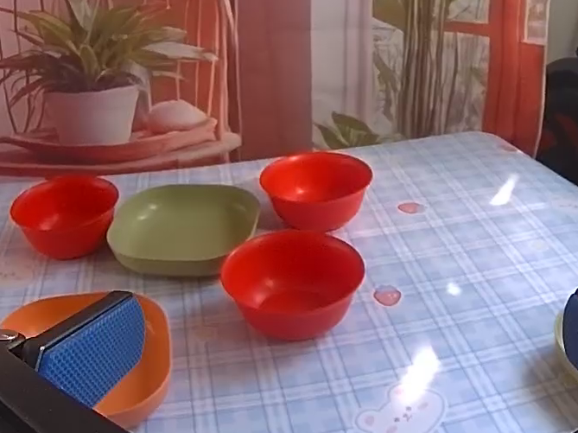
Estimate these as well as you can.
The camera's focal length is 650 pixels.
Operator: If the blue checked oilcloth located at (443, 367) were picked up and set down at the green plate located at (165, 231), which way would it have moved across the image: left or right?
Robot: Left.
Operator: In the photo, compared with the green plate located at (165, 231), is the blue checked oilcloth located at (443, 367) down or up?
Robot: Down.
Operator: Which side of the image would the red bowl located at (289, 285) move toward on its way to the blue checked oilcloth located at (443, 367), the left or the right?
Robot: Right.
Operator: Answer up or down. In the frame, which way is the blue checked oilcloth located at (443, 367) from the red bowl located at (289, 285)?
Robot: Down.
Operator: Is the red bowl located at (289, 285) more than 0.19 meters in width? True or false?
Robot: False.
